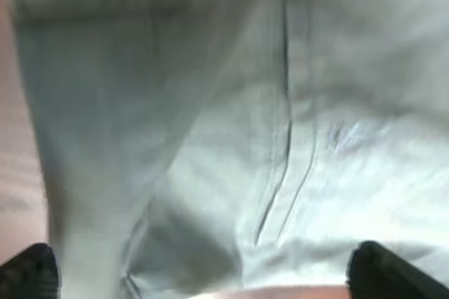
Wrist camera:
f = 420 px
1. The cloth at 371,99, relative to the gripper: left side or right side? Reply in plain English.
To grasp the cloth at 371,99, the jaws have to slide right.
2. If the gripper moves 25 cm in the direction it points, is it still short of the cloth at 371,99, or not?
No.
